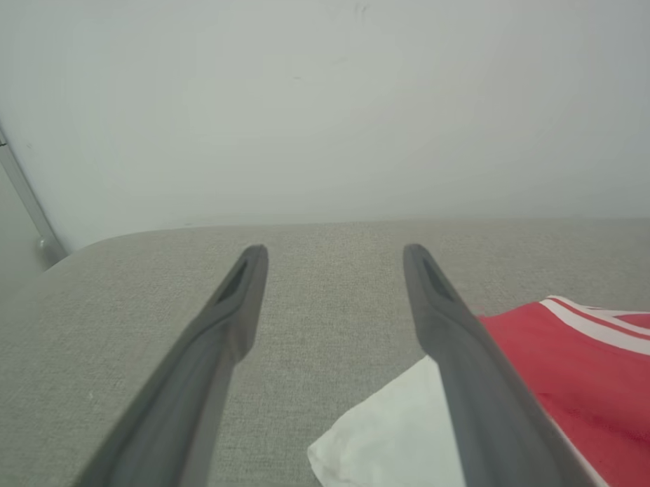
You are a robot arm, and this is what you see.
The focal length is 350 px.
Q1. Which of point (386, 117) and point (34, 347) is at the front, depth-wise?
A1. Point (34, 347).

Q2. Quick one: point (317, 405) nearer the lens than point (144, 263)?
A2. Yep.

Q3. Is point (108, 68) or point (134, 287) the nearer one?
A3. Point (134, 287).

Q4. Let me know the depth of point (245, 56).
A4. 53.0 centimeters.

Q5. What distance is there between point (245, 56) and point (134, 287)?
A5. 38.4 centimeters.

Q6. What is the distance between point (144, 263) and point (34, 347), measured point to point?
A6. 12.8 centimeters.

